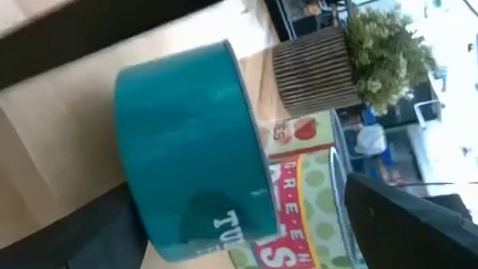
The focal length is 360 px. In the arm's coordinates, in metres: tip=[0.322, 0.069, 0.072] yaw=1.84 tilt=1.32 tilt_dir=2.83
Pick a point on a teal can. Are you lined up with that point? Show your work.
Teal can: pixel (191, 144)
Where the gripper would land, going straight down: (54, 222)
Gap right in the image ≈ -0.025 m, ignoring height (the point only appears right of the landing spot because of the viewpoint)
Gap up in the image ≈ 0.004 m
Image right, in the arm's axes = (cos(yaw), sin(yaw)) = (cos(1.84), sin(1.84)) = (-0.266, 0.964)
Image up, in the arm's axes = (-sin(yaw), cos(yaw)) = (-0.964, -0.266)
Move = gap right × image right + gap up × image up = -0.025 × (-0.266, 0.964) + 0.004 × (-0.964, -0.266) = (0.003, -0.025) m
Goal = tip + move = (0.322, 0.069) + (0.003, -0.025) = (0.325, 0.044) m
Length of the move = √(0.003² + (-0.025)²) = 0.025 m
Lined up (within 0.02 m)? 0.025 ≥ 0.02, so no
